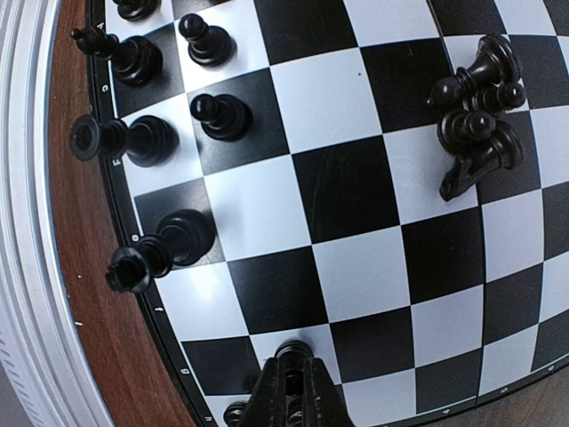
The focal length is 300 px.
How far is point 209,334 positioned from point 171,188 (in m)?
0.06

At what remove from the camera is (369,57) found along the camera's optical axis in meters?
0.09

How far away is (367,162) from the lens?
0.318 feet

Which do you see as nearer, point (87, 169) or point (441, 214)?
point (441, 214)

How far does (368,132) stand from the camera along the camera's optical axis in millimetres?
96

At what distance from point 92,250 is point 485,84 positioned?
7.27 inches

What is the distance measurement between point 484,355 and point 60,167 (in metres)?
0.23

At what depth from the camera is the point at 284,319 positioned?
0.11 meters

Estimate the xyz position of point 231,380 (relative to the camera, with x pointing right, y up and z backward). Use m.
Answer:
(-0.025, -0.073, -0.116)

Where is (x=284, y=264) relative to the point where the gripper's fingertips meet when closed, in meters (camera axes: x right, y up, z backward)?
(-0.003, 0.036, -0.013)

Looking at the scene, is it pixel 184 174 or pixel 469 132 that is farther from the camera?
pixel 184 174

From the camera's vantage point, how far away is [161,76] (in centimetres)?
9.9

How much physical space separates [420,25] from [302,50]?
0.148 ft

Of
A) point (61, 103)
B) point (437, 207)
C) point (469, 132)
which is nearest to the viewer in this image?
point (469, 132)

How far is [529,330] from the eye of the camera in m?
0.10

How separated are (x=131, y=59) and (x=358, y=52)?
8.0 cm

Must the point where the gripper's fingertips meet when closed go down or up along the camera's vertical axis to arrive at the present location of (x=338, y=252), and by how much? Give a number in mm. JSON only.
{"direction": "up", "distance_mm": 40}

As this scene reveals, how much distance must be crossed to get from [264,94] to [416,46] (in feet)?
0.19

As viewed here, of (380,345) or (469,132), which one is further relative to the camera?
(380,345)

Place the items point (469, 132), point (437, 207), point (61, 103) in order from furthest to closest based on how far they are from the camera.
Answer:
point (61, 103) → point (437, 207) → point (469, 132)

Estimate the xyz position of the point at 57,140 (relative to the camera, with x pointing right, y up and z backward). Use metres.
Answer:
(-0.123, 0.037, -0.125)

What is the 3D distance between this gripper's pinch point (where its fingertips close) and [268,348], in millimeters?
21

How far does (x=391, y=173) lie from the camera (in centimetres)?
9.7

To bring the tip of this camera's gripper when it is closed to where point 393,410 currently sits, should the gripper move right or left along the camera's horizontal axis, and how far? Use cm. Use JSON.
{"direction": "right", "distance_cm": 4.6}

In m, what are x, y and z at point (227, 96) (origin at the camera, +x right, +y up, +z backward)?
(-0.020, 0.038, -0.093)

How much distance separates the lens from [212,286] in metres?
0.11

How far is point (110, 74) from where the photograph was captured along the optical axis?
10.0 cm
